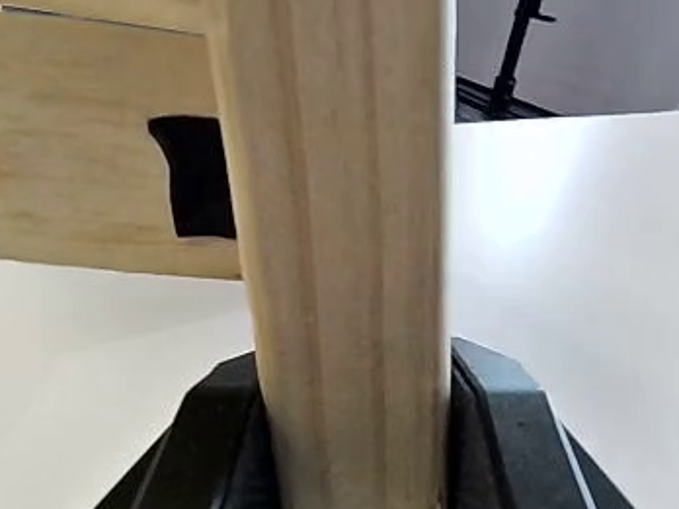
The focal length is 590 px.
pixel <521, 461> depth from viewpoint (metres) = 0.06
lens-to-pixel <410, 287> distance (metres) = 0.07
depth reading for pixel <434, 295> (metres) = 0.07
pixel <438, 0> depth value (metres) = 0.06
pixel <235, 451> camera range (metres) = 0.07
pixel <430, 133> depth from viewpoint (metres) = 0.06
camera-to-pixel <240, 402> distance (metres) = 0.07
